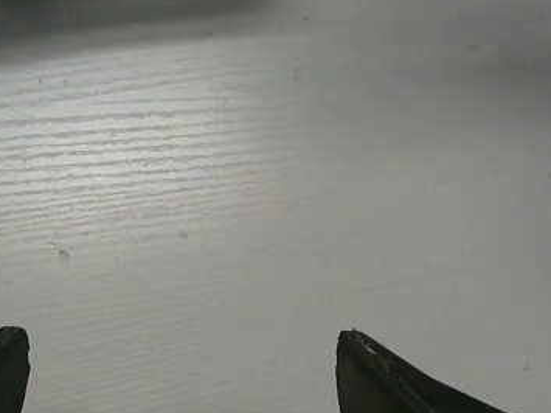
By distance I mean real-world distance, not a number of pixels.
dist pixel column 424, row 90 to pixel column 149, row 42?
It comes to 0.143 meters.
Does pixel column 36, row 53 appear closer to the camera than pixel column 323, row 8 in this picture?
Yes.
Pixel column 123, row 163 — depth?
Around 0.274 meters.
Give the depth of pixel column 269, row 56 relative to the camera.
Roughly 0.308 meters from the viewpoint.
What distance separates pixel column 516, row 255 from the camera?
Its depth is about 0.335 meters.
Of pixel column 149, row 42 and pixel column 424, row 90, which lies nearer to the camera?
pixel column 149, row 42
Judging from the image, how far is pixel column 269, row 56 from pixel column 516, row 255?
~0.165 meters
